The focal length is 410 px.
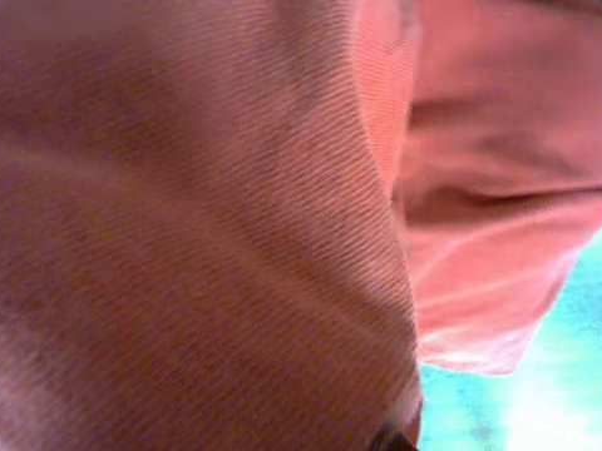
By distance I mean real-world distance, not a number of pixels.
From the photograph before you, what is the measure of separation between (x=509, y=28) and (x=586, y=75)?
37 mm

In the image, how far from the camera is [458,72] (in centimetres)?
15.4

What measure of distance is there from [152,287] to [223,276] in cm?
1.3

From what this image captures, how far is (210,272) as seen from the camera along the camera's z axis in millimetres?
76

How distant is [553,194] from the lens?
6.99 inches

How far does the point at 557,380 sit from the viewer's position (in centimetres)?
27.4

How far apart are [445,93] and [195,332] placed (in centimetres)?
13.6

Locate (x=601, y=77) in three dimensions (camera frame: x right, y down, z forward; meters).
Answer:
(0.116, -0.058, 0.153)

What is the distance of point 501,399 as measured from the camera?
0.285 metres

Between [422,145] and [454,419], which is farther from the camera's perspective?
[454,419]

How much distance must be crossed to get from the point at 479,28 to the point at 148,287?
0.145 meters

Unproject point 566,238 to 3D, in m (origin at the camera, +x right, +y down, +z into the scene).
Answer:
(0.124, 0.006, 0.185)

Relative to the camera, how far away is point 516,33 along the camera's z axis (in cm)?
14.7

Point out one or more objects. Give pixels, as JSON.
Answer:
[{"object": "orange-red cloth", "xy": [162, 214]}]

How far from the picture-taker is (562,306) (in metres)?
0.239

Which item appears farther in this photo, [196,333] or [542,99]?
[542,99]

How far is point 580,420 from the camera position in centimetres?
29.7

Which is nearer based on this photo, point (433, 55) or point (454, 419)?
point (433, 55)
